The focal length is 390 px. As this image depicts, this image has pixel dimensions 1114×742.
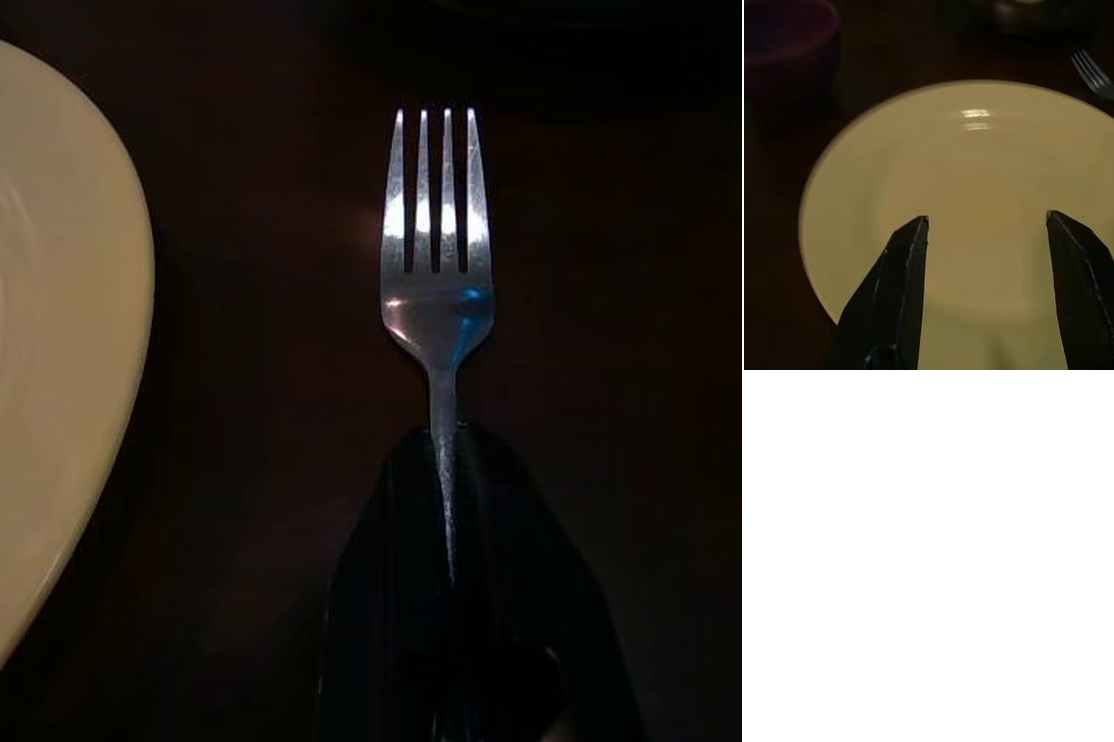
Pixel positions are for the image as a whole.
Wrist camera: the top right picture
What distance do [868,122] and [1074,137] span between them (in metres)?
0.14

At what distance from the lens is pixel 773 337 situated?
197mm

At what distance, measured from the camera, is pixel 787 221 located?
0.24 metres

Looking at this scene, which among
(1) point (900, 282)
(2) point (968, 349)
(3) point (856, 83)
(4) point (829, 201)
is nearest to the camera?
(1) point (900, 282)

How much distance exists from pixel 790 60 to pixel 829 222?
114 millimetres

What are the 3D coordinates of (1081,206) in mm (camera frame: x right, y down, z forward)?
(93, 13, 232)

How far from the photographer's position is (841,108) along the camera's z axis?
30.9cm

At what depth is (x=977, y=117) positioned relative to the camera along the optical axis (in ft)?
0.91

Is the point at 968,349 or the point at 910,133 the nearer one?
the point at 968,349

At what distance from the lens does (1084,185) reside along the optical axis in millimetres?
241

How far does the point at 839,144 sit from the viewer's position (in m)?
0.26

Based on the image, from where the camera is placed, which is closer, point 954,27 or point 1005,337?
point 1005,337

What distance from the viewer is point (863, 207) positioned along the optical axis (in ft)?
0.76

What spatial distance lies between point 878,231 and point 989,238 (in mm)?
64

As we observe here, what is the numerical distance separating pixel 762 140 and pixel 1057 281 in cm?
24.9

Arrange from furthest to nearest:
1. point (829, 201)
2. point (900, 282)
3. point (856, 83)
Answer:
point (856, 83) > point (829, 201) > point (900, 282)

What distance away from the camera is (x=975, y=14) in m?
0.37

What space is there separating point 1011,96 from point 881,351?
244 mm

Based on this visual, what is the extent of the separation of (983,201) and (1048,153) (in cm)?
6.0

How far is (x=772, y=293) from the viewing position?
0.690 feet

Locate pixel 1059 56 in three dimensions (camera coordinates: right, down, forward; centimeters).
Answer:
(12.0, -11.8, 34.5)

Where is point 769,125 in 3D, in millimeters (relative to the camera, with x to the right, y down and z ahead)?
(-119, -45, 298)

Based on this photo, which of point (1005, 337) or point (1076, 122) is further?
point (1076, 122)
